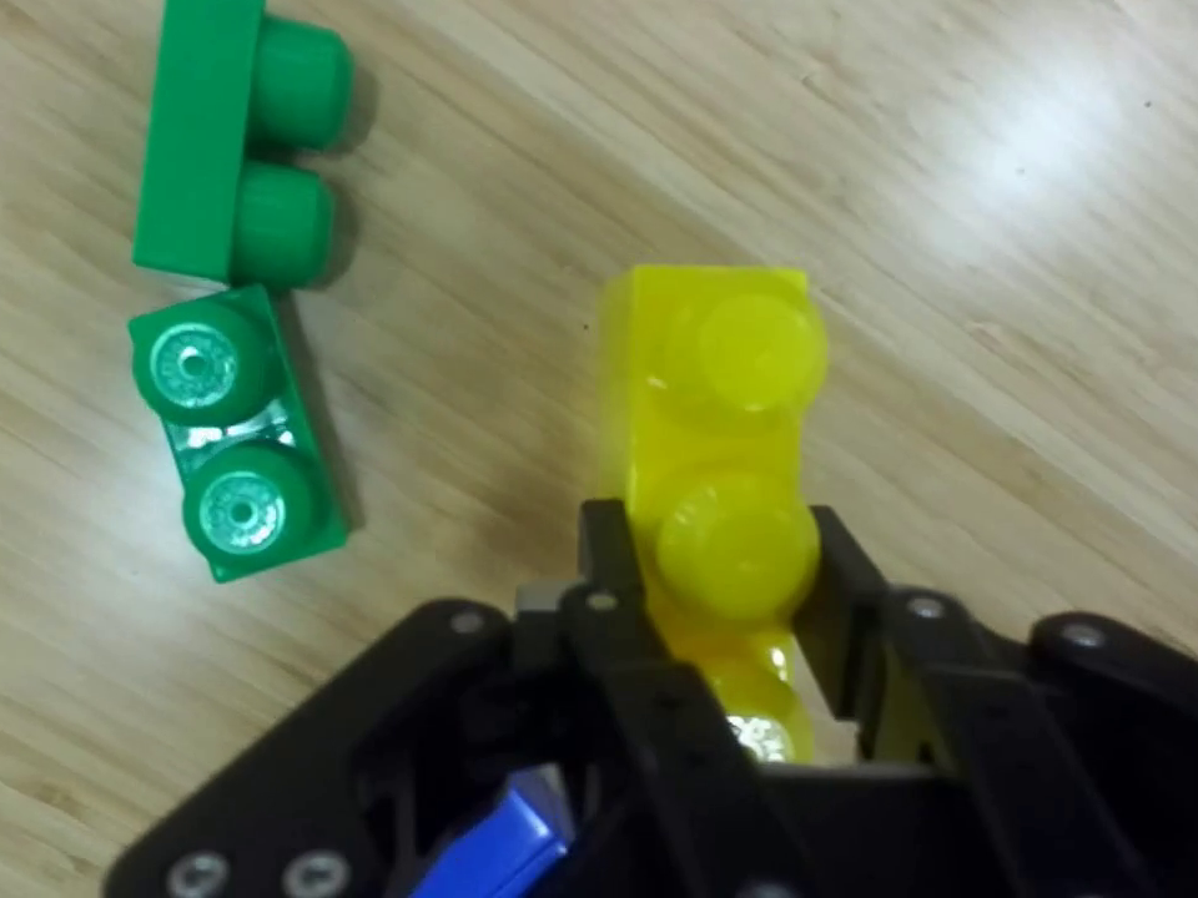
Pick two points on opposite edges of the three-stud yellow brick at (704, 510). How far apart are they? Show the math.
Physical span: about 3.1 cm
Edge pixels: (627, 508), (808, 513)
Apparent span = sqrt((808 - 627)^2 + (513 - 508)^2) = 181 px
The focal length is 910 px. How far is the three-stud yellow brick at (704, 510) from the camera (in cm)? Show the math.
Distance from the camera = focal length * physical span / apparent span = 910 * 3.1 / 181 = 15.6 cm
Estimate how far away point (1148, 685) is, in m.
0.109
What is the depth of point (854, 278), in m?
0.245
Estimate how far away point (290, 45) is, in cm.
19.5
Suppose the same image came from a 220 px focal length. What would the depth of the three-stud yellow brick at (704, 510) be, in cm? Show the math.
Distance from the camera = focal length * physical span / apparent span = 220 * 3.1 / 181 = 3.8 cm
